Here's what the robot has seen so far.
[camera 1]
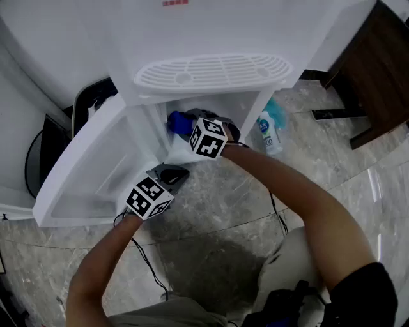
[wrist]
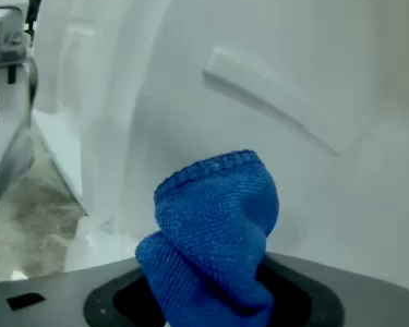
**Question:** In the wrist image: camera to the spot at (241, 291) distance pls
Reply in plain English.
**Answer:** It's roughly 2.4 inches from the lens.

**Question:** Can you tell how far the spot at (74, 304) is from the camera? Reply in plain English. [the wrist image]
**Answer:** It's about 1.4 inches away.

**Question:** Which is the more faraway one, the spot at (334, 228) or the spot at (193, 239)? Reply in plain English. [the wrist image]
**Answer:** The spot at (334, 228) is farther.

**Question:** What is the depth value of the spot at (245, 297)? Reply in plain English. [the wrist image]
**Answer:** Its depth is about 2.5 inches.

